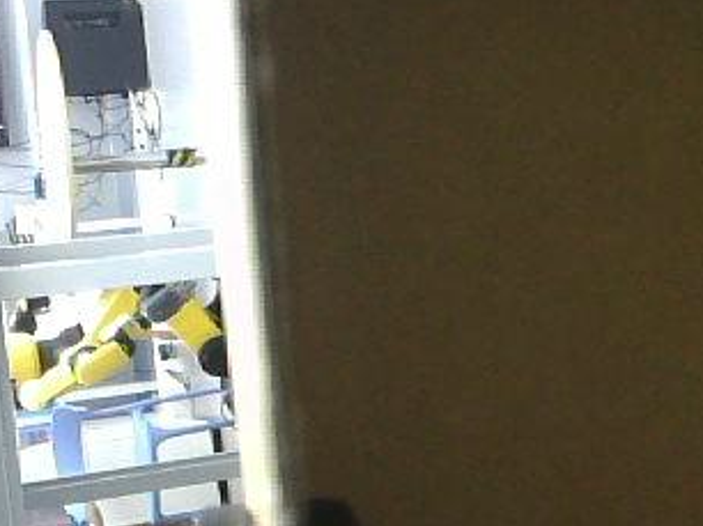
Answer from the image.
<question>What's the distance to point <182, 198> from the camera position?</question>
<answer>Close to 499.4 centimeters.</answer>
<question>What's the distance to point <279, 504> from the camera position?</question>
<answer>Close to 11.1 centimeters.</answer>
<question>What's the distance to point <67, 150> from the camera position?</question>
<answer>Close to 314.0 centimeters.</answer>
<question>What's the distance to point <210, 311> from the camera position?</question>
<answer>Close to 356.6 centimeters.</answer>
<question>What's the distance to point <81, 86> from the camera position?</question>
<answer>Close to 457.1 centimeters.</answer>
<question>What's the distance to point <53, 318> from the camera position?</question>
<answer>Close to 350.2 centimeters.</answer>
